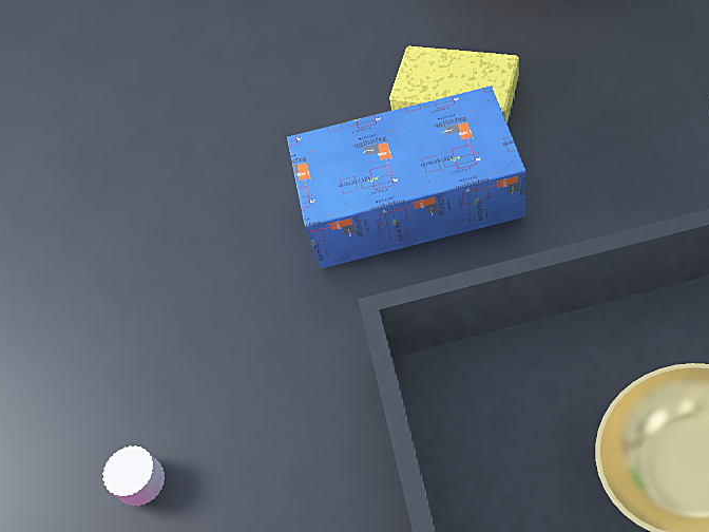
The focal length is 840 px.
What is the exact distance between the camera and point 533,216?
672mm

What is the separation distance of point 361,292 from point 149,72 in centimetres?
34.2

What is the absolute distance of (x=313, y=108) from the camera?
2.540 feet

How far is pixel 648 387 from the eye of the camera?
1.672ft

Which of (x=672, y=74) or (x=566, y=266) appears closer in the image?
(x=566, y=266)

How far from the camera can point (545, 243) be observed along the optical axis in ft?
2.154

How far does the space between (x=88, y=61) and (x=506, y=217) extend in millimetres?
462

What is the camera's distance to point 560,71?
751mm

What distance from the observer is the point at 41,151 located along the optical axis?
0.799 meters

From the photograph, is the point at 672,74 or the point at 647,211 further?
the point at 672,74

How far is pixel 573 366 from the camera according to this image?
0.594 m

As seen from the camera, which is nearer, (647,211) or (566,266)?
(566,266)

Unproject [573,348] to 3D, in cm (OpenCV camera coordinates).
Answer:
(15.8, 6.0, 60.2)

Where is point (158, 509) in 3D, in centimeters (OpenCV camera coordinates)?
(-13.5, 16.9, 59.2)

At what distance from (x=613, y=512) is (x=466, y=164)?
0.881 feet

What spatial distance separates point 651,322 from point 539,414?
10.9 cm

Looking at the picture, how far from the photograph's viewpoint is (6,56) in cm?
88.0

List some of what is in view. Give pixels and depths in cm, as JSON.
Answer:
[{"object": "bowl", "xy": [695, 450], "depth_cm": 49.3}, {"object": "cap", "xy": [134, 476], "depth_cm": 58.3}, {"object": "box", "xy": [407, 176], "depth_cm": 63.7}]
